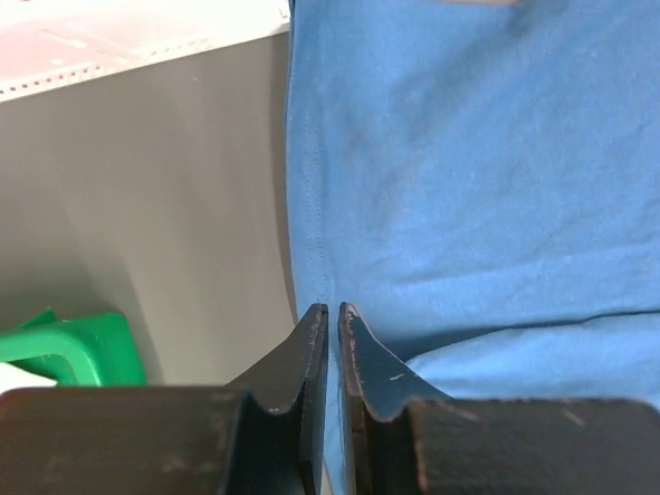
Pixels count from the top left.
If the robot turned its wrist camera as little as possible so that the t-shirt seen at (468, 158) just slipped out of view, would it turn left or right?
left
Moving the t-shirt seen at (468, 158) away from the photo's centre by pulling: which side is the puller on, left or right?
right
